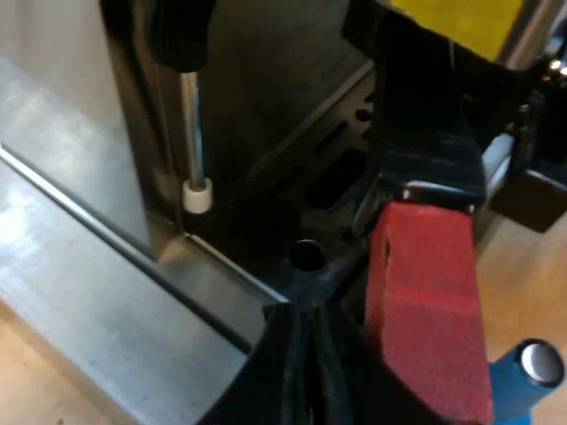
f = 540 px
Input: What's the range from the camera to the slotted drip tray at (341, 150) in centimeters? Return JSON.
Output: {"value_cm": 32.8}
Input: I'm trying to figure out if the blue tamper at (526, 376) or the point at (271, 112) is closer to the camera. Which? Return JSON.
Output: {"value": "blue tamper at (526, 376)"}
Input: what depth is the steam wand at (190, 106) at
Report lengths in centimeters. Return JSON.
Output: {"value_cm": 21.4}
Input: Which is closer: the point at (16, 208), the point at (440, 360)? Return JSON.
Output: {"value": "point at (440, 360)"}
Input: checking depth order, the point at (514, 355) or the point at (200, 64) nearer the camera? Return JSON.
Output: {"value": "point at (200, 64)"}
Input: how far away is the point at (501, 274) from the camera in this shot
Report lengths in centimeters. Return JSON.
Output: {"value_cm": 35.7}
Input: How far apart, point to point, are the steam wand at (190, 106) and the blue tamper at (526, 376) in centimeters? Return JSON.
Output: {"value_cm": 18.9}
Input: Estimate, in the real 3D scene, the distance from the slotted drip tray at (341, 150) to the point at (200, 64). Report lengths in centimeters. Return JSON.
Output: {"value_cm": 14.9}
